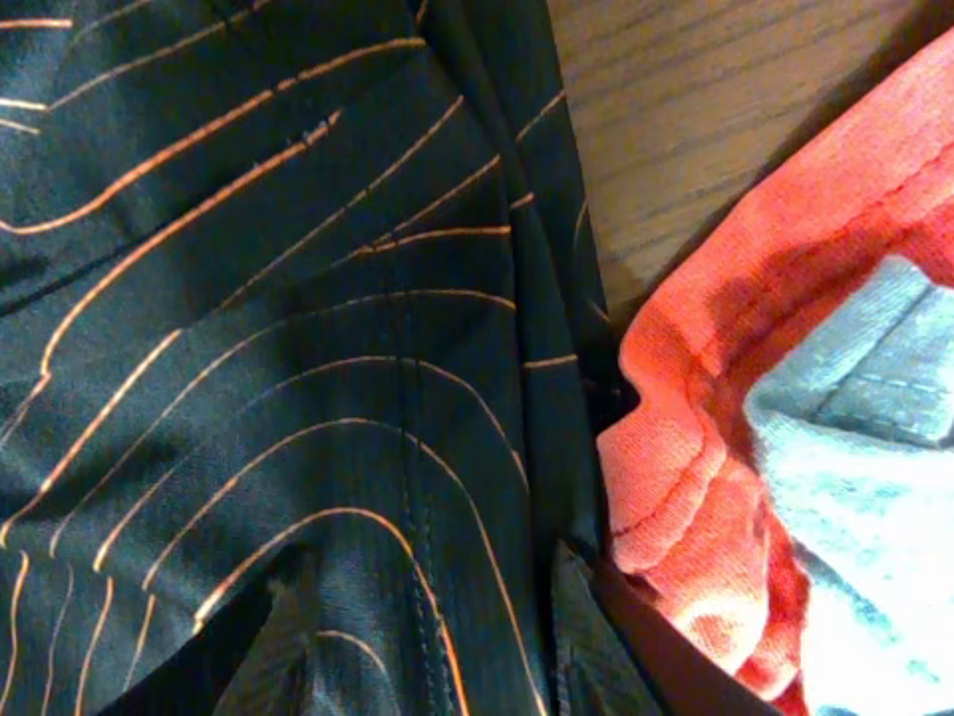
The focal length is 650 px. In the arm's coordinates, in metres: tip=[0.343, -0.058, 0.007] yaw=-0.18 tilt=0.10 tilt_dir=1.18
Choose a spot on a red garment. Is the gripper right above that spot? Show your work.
Red garment: at (933, 178)
Where the gripper would land: (428, 592)
Offset right in the image ≈ 0.069 m
Offset up in the image ≈ 0.058 m
Image right, in the arm's axes = (cos(yaw), sin(yaw)) = (cos(-0.18), sin(-0.18)) = (0.984, -0.179)
Image up, in the arm's axes = (-sin(yaw), cos(yaw)) = (0.179, 0.984)
Move = offset right · image right + offset up · image up = 0.069 · (0.984, -0.179) + 0.058 · (0.179, 0.984) = (0.078, 0.045) m
New position = tip + move = (0.343, -0.058) + (0.078, 0.045) = (0.421, -0.013) m
Length of the move = √(0.078² + 0.045²) = 0.090 m
Lined up (within 0.02 m)? 0.090 ≥ 0.02, so no
